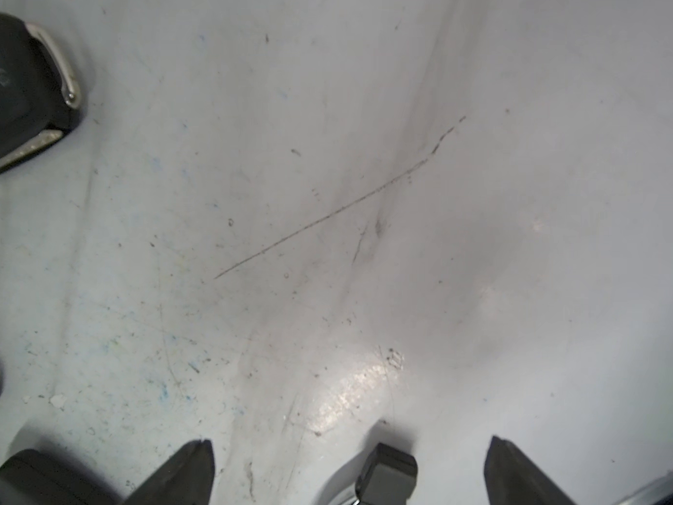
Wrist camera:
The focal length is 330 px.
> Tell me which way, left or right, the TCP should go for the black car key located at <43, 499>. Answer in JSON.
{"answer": "left"}
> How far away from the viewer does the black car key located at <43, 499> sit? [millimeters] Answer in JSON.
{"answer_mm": 134}
